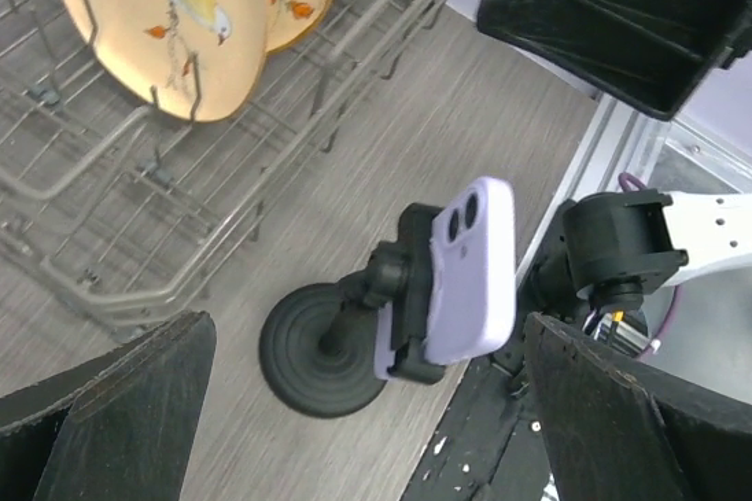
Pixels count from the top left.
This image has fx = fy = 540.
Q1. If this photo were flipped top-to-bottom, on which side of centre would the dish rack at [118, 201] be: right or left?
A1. left

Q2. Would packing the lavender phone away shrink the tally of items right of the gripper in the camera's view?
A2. yes

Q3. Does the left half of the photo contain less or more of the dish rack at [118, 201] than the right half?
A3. more

